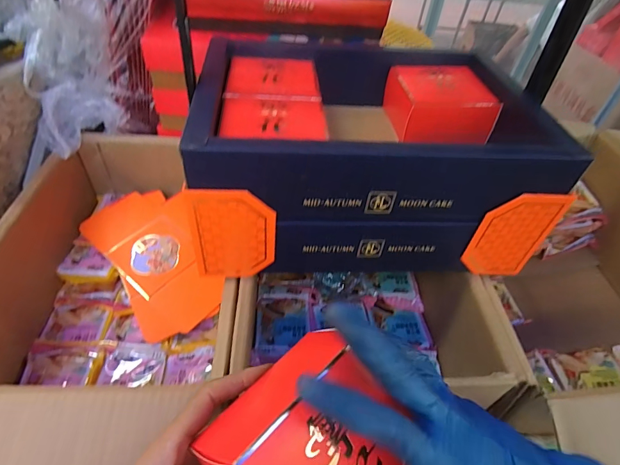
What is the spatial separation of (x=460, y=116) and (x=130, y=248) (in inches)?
19.20

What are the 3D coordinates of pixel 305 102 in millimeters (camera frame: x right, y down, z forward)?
(-5, -141, 407)

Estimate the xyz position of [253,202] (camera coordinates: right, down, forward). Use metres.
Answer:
(-0.051, -0.027, 0.341)

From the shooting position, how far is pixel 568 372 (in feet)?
1.658

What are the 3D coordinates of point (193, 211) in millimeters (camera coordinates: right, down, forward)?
(-108, -19, 346)

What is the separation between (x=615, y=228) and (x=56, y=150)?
864 millimetres

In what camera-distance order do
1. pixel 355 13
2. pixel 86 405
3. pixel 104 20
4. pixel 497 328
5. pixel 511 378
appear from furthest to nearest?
pixel 355 13 → pixel 104 20 → pixel 497 328 → pixel 511 378 → pixel 86 405

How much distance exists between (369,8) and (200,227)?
1.308 ft

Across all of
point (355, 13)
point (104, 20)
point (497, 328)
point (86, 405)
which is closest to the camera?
point (86, 405)

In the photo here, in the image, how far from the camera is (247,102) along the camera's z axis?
39.2 cm

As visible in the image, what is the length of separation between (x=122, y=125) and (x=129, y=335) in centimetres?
31.7

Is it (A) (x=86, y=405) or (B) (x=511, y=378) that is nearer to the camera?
(A) (x=86, y=405)

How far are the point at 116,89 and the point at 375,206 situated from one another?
44.7 cm

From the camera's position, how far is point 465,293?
45.1 cm

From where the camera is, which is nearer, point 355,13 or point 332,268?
point 332,268

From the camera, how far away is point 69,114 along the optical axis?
558mm

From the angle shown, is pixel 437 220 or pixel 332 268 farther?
pixel 332 268

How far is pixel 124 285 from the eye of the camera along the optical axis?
0.538 metres

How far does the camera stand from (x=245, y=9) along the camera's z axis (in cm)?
48.9

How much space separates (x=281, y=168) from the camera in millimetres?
328

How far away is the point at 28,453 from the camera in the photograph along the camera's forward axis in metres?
0.291

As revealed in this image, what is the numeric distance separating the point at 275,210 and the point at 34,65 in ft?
1.413

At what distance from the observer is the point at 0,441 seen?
29.1cm
